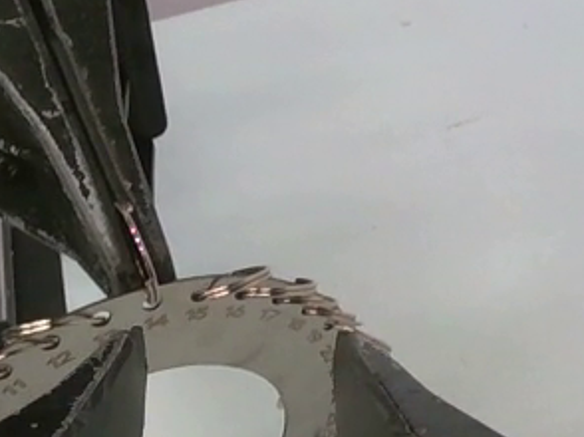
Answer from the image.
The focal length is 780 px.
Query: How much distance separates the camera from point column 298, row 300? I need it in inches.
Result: 6.9
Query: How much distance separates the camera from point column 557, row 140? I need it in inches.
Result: 22.9
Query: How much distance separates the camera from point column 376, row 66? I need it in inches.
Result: 25.9
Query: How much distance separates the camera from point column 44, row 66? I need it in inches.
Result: 6.7
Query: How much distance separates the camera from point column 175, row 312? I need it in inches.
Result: 6.5
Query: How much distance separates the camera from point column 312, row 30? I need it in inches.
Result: 27.6
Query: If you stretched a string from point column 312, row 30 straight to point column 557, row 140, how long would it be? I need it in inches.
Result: 9.4
